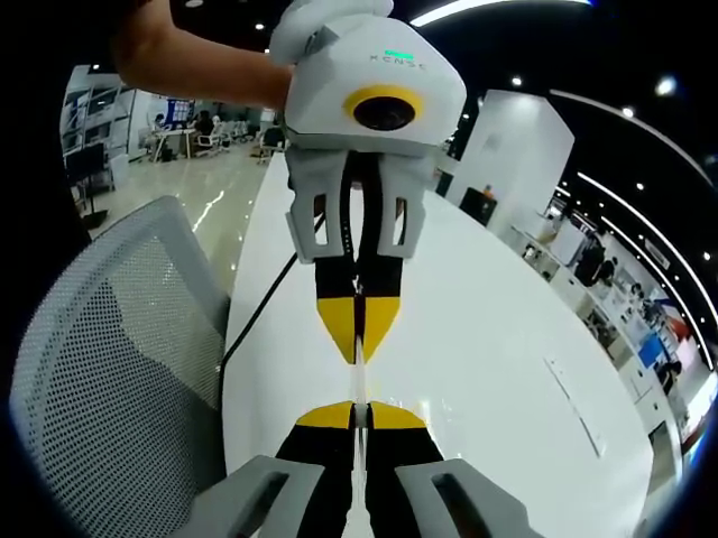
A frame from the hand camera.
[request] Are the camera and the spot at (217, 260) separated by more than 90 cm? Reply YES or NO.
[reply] YES
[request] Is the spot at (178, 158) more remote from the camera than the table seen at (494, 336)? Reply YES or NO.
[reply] YES
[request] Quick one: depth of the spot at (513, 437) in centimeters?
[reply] Roughly 22.7 cm
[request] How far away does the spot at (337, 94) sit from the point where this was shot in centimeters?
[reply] Roughly 6.9 cm
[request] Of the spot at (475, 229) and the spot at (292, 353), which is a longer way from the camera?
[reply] The spot at (475, 229)
